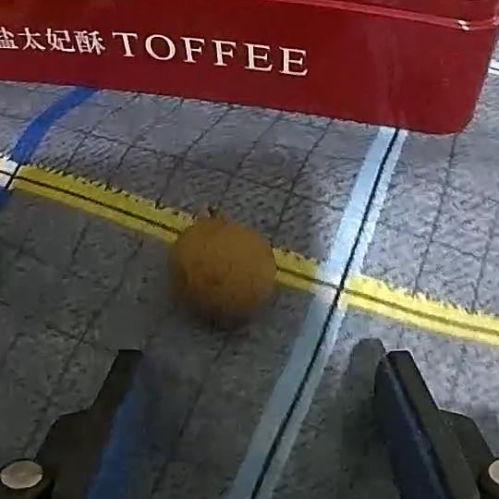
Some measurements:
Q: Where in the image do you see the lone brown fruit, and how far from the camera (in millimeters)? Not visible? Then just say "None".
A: (222, 271), 125 mm
